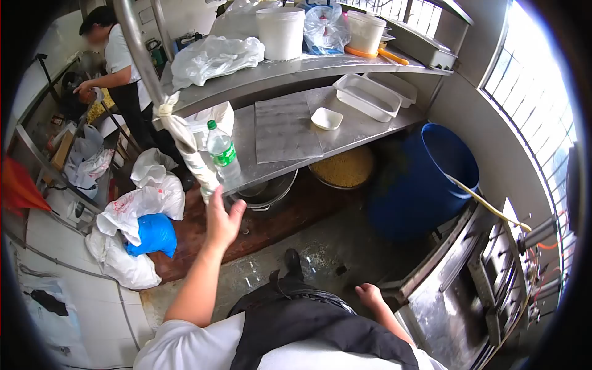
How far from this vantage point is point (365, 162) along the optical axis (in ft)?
4.68

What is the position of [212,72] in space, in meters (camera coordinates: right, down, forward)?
(-0.198, -0.292, 0.382)

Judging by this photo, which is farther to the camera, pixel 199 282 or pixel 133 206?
pixel 133 206

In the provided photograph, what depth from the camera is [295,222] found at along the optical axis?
1.50 metres

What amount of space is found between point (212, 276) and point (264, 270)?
100.3 cm

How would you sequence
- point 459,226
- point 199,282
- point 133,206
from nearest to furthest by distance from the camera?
point 199,282 → point 459,226 → point 133,206

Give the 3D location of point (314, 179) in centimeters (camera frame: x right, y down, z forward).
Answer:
(17.1, -6.7, 143.8)

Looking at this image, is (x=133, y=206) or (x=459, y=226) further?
(x=133, y=206)

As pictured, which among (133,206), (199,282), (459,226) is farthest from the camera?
(133,206)

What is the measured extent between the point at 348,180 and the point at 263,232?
2.509ft

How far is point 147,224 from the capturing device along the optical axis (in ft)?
3.31

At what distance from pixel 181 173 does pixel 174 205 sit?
0.34 m

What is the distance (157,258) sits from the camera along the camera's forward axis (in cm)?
117.0

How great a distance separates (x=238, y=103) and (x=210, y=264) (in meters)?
0.92

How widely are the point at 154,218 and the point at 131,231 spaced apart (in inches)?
15.62

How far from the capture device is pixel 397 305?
1.862 ft

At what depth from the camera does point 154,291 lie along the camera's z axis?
1.33 m

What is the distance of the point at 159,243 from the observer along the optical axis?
1.11 meters

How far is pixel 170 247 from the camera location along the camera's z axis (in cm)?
121.7

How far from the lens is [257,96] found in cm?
102.0

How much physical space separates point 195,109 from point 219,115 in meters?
0.47

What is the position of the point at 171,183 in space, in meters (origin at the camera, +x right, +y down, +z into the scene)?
(-1.014, -0.046, 1.367)
